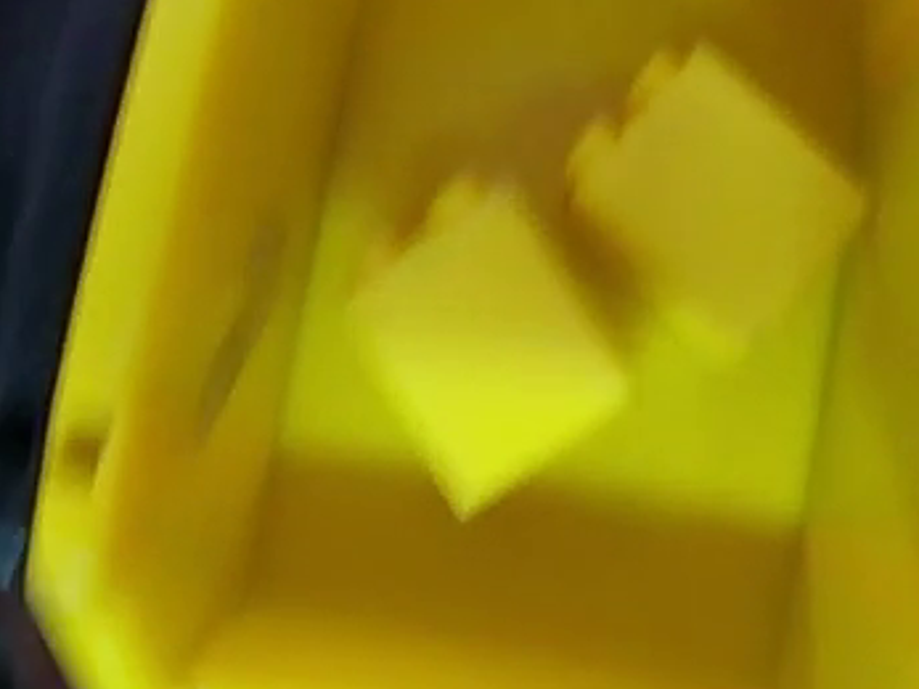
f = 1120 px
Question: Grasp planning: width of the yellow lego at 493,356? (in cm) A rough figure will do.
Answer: 3 cm

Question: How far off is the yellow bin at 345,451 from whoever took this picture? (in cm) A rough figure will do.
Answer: 20 cm

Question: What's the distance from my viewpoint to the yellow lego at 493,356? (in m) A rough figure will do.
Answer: 0.16 m

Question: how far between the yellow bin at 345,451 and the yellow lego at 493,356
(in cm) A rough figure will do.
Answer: 6 cm

